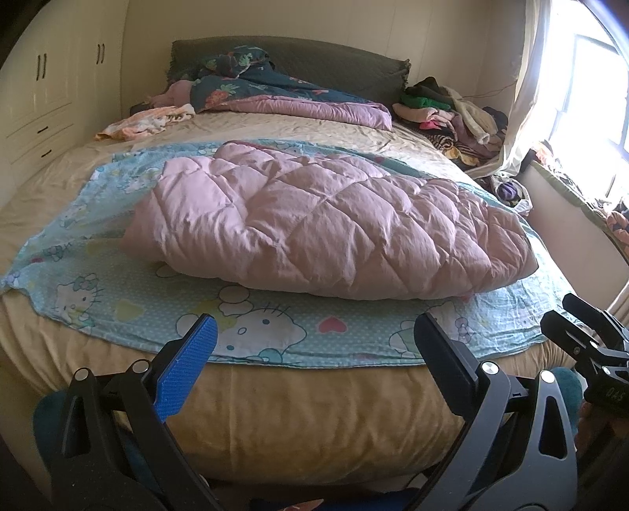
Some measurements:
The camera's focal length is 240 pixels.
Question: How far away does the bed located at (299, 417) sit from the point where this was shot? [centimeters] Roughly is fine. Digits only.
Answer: 18

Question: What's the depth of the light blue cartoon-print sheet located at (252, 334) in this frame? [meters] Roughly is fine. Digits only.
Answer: 0.23

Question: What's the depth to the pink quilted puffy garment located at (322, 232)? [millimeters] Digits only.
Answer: 222

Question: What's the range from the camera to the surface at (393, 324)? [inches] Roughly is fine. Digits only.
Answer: 10

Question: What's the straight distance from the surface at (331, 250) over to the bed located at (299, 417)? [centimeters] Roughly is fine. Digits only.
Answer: 16

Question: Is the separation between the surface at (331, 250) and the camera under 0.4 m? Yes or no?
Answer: yes

